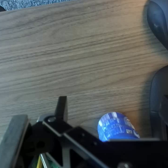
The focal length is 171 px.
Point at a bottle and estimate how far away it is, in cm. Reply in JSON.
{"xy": [115, 125], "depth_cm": 23.8}
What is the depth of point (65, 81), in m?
0.279
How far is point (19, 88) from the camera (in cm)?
28.2
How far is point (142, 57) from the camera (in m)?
0.270
